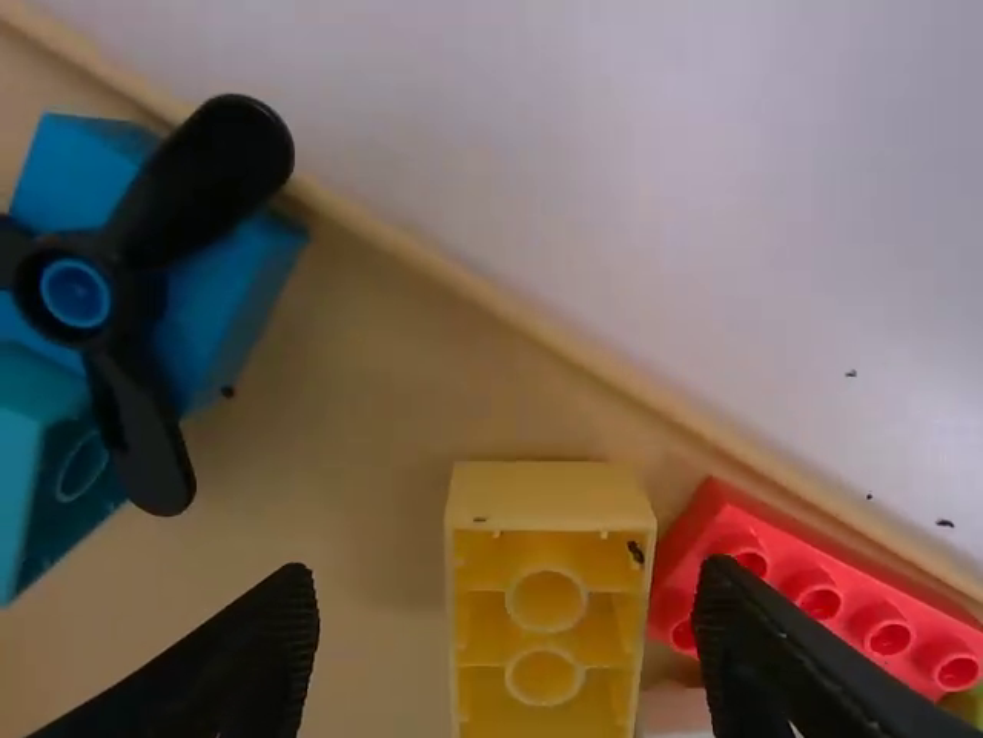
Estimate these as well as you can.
Measured in the wrist cam image, the upturned yellow plastic block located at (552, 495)'s vertical distance from the end effector's aim line is 1 centimetre up.
The alignment correction needed for the tan tray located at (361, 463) in the end effector's frame is 3 centimetres to the left and 1 centimetre up.
The forward offset of the upturned yellow plastic block from the gripper's fingertips along the gripper's pointing direction is 1 centimetre.
The distance from the camera to the tan tray comes out to 11 centimetres.
